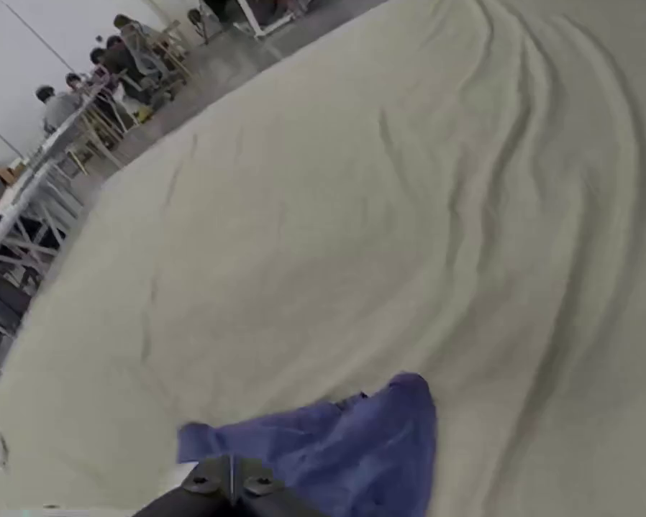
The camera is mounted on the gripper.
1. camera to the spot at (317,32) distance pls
The spot at (317,32) sits about 315.1 cm away.
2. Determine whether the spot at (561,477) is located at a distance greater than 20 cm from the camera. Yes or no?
Yes.
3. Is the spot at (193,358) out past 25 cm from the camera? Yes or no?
Yes.
